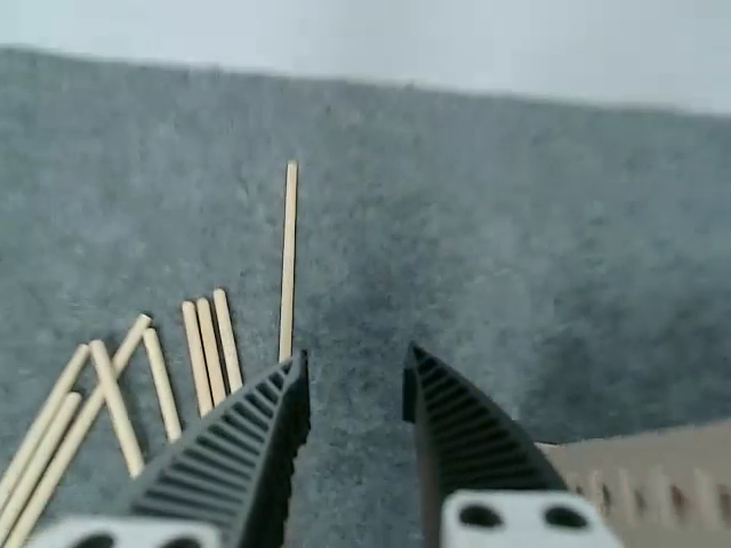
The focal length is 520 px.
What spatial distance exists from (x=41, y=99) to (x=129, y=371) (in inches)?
6.11

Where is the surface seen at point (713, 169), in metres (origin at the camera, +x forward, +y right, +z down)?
(0.271, 0.187, -0.051)

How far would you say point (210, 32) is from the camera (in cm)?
28.2

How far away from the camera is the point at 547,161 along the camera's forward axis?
270 millimetres

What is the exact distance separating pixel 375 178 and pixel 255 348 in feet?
0.340

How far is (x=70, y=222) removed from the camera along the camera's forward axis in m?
0.253

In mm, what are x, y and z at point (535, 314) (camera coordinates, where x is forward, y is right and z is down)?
(246, 86, 22)

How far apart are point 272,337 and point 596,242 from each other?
16.4 centimetres

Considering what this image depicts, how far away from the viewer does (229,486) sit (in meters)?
0.083

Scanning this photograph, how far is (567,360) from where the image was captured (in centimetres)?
24.2

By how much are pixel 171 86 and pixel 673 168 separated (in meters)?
0.267

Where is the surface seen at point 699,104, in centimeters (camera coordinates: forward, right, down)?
(27.9, 18.6, -8.8)

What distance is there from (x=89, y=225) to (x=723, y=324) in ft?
1.005

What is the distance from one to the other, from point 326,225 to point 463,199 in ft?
0.231

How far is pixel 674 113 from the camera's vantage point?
0.281 m

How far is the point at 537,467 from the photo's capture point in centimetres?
8.6

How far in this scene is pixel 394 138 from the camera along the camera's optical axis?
27.3 cm

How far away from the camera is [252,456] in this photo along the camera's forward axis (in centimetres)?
9.0
